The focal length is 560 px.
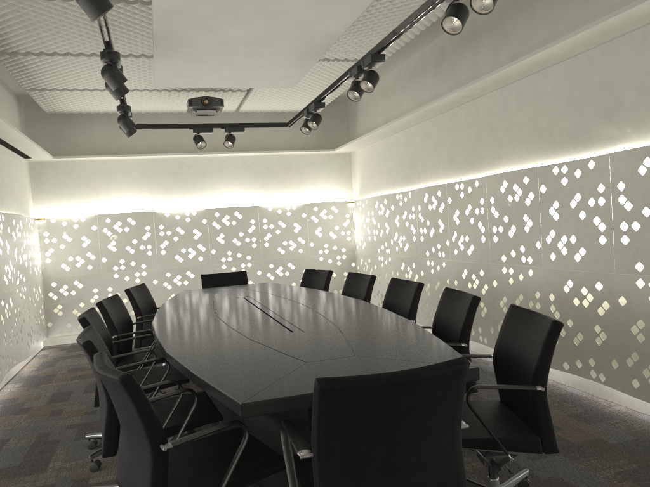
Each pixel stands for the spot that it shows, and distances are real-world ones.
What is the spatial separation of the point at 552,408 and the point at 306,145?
4.63m

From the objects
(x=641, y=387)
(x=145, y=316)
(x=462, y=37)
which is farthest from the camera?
(x=462, y=37)

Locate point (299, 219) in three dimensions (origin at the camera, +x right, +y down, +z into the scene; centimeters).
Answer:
(-31, -29, 684)

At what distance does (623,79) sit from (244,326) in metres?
2.37

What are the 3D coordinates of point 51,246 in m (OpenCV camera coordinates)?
(-2.95, 0.03, 6.06)

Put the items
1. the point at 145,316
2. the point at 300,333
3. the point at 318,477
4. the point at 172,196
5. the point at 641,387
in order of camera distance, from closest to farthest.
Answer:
the point at 318,477
the point at 300,333
the point at 641,387
the point at 145,316
the point at 172,196

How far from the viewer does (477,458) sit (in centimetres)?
260

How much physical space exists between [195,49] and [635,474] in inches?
118

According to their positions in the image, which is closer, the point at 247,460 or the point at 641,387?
the point at 247,460

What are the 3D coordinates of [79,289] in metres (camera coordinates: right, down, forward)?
(-2.68, 0.50, 6.13)

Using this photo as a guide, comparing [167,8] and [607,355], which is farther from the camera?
[607,355]

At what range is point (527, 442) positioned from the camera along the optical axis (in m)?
1.87

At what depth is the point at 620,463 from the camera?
2.46 m

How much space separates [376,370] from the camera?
1766mm

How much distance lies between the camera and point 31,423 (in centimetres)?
353

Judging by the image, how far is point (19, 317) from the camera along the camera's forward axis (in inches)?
196

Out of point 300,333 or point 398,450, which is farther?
point 300,333

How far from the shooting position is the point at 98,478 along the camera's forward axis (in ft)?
8.70

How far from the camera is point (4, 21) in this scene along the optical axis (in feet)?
11.3

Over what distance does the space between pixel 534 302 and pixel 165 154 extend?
431 cm

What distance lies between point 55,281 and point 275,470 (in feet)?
16.8

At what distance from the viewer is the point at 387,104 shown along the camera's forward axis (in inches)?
235

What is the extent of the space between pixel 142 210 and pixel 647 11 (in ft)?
17.4
